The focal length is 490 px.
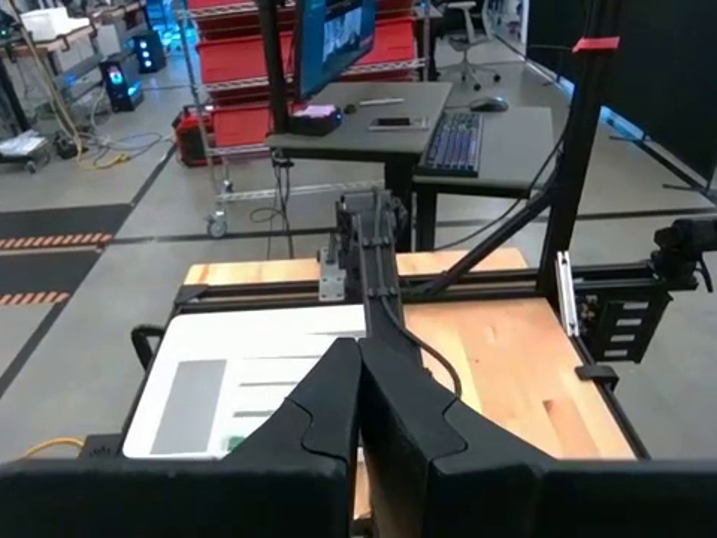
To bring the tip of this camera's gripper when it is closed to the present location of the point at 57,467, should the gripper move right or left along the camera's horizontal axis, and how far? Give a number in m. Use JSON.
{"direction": "left", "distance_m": 0.023}

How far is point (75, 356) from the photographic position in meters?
2.043

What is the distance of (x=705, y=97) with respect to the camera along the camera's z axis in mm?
2945

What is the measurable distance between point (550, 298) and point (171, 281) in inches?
80.10

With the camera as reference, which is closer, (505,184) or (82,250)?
(505,184)

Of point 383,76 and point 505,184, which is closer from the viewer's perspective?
point 505,184

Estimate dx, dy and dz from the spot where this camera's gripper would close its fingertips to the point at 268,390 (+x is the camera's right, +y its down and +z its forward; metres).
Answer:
(-0.144, 0.171, 0.639)

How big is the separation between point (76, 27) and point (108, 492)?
5.693 meters

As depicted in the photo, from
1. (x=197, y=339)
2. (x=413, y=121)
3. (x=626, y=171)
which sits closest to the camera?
(x=197, y=339)

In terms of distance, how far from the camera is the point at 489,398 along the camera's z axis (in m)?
0.779

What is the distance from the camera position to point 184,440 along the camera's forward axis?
0.681 m

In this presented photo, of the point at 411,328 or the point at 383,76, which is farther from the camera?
the point at 383,76

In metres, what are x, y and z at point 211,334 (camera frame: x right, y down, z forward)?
(-0.266, 0.117, 0.854)

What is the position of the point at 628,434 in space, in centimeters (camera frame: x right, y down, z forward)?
(38.5, 23.7, 72.0)

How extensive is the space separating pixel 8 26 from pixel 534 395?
467.0 cm

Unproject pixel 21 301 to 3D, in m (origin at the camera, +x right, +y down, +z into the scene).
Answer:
(-1.763, 0.167, 2.380)

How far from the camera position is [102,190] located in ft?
11.264

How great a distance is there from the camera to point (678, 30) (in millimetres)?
3035

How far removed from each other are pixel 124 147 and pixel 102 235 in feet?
5.129

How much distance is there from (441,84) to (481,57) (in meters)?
3.683

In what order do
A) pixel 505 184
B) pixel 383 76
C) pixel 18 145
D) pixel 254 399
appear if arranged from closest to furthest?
1. pixel 254 399
2. pixel 505 184
3. pixel 383 76
4. pixel 18 145

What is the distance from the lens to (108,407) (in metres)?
1.814

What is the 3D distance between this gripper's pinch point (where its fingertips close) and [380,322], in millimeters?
418

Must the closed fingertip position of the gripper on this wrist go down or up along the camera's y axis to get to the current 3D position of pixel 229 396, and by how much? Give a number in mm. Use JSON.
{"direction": "down", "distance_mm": 180}

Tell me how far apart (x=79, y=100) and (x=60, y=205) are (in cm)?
214.9

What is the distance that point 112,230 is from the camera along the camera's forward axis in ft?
9.627

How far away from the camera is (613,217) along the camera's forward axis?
9.406ft
